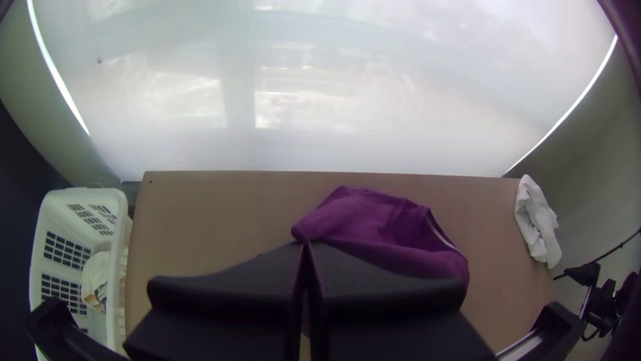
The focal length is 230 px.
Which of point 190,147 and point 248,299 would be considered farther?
point 190,147

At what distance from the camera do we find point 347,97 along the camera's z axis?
579mm

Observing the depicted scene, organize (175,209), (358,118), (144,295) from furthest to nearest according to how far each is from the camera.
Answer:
(358,118)
(175,209)
(144,295)

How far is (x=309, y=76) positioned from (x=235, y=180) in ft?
1.00

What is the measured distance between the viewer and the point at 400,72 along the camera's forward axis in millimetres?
502

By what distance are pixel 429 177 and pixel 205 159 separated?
2.298 feet

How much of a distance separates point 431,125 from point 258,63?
0.58 m

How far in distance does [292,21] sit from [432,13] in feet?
1.01

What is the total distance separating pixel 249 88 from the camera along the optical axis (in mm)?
530

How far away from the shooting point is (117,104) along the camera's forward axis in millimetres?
475

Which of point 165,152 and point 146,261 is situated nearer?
point 146,261

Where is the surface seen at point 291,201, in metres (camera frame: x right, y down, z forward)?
(-0.023, 0.030, 0.420)

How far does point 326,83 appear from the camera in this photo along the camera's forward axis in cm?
53.7

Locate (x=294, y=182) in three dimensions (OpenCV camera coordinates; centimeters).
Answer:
(-1.8, -0.4, 44.0)

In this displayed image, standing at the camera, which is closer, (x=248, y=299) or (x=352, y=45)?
(x=248, y=299)

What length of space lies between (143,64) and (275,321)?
1.979 feet

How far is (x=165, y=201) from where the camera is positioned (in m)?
0.39

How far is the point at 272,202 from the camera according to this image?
41.4 centimetres

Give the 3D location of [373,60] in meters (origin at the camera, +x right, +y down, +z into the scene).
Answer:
(0.165, -0.296, 0.474)

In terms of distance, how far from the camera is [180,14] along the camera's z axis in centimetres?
31.4

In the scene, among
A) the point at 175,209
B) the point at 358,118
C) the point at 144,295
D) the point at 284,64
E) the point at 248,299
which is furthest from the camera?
the point at 358,118

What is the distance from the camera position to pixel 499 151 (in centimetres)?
79.2

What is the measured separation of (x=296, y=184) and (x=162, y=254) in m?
0.28
